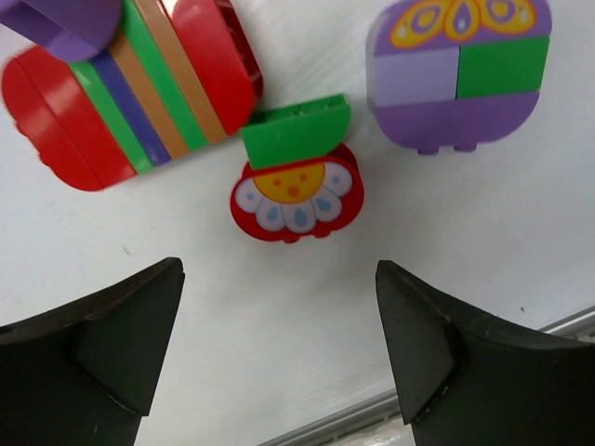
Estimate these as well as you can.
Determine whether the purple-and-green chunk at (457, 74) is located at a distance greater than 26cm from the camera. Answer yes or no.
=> no
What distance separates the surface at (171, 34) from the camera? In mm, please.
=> Around 140mm.
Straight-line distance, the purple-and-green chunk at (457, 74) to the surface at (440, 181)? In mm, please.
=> approx 66mm
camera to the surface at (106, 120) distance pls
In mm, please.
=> That's 158mm.
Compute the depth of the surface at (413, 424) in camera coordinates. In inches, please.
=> Approximately 4.1in.
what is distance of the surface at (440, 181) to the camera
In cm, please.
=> Somewhere near 19.4cm.
